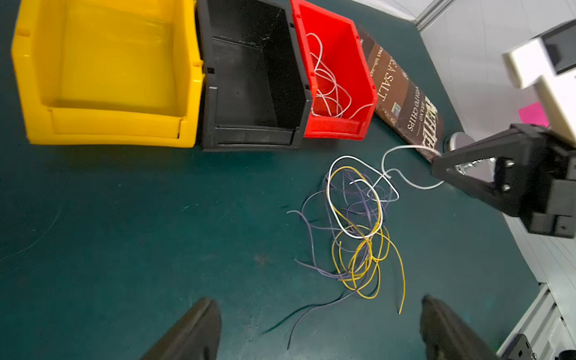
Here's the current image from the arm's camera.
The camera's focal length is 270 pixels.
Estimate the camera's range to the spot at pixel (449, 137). Around 0.581m.
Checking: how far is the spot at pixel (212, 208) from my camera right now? Around 0.303m.
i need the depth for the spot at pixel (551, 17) Around 0.503m.
